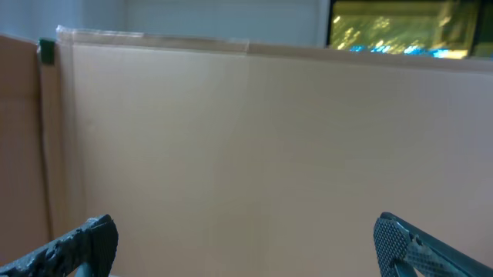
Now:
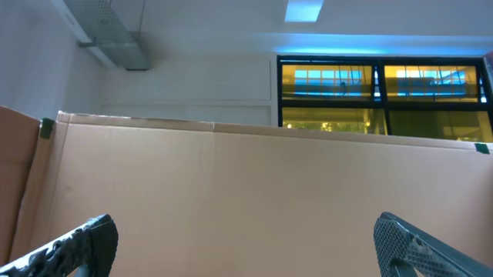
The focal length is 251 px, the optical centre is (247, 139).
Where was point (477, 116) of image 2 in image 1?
out of view
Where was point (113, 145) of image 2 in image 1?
[127, 73]
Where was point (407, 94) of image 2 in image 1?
out of view
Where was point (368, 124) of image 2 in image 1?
[447, 20]
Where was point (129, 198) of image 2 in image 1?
[153, 135]
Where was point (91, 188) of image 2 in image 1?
[111, 122]
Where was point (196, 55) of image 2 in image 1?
out of view
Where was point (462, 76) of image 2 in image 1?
out of view
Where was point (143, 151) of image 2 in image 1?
[162, 81]
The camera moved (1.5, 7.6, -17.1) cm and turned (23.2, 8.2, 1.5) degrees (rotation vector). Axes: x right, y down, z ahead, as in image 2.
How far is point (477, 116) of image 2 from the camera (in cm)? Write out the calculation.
Match in image 1: out of view, so can't triangulate
Estimated depth ≈ 257.9 cm
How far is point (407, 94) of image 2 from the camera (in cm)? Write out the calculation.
Match in image 1: out of view, so can't triangulate
Estimated depth ≈ 260.4 cm
